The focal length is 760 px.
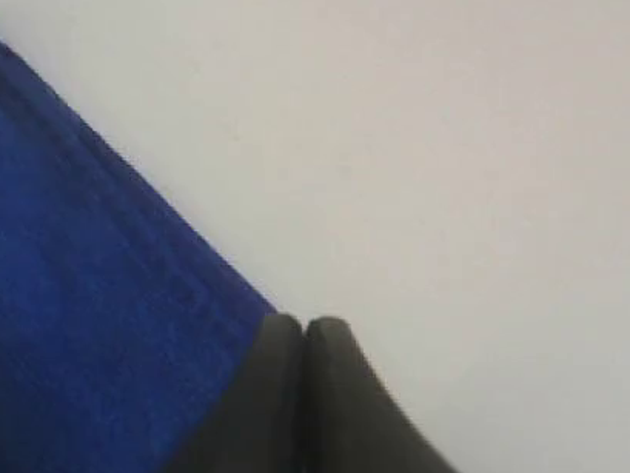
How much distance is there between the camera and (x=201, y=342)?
0.169 metres

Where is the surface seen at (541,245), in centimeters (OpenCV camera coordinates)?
(5.1, 0.2, 17.4)

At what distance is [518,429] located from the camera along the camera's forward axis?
165 millimetres

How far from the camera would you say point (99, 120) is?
182 millimetres

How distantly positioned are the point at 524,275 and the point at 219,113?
8.0 cm

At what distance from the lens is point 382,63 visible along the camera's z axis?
0.185 meters

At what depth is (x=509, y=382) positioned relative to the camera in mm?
167

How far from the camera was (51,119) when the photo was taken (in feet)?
0.599

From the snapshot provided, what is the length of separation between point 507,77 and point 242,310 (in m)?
0.085

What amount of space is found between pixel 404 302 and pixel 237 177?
48mm

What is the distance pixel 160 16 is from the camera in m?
0.188

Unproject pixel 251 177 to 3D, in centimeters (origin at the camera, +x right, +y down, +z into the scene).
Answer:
(-1.5, -1.4, 17.8)

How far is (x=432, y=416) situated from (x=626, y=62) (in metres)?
0.097

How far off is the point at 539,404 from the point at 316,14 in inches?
4.13

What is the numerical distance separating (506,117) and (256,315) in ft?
0.247

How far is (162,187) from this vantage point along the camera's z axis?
7.00 inches

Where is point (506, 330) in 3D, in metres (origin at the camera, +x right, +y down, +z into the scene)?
(0.042, 0.020, 0.170)

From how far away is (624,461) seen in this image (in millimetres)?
164
